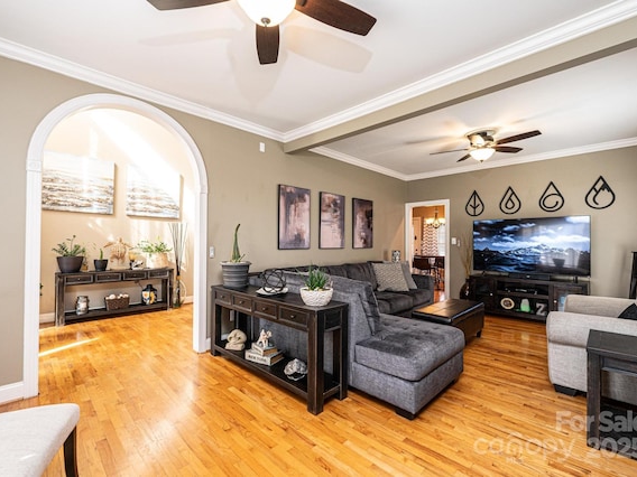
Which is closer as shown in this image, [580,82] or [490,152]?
[580,82]

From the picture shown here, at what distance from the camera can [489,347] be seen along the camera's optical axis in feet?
12.2

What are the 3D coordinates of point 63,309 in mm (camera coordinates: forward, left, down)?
(4288, 3652, 1017)

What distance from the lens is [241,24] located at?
7.03 feet

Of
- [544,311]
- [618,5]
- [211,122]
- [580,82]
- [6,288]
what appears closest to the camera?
[618,5]

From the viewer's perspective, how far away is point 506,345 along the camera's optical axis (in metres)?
3.81

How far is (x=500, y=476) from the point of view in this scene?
1671 millimetres

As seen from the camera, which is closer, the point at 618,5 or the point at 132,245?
the point at 618,5

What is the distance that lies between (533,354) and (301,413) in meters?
2.85

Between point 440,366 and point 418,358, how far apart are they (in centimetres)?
40

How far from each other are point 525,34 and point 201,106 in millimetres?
3072

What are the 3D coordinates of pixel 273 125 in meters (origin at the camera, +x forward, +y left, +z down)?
(3.99, 0.60, -1.48)

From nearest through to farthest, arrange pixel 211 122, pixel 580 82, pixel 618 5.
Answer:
pixel 618 5 → pixel 580 82 → pixel 211 122

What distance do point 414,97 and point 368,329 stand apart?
2.24m

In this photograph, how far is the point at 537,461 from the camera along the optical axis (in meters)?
1.80

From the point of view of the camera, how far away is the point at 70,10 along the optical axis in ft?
6.61

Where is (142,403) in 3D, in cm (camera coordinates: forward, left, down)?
(234, 137, 129)

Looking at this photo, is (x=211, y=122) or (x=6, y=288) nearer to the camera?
(x=6, y=288)

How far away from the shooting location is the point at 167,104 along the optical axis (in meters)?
3.22

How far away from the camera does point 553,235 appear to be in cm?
493

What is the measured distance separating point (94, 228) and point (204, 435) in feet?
14.7

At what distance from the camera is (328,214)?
509 cm

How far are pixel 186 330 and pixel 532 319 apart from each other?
17.4 feet
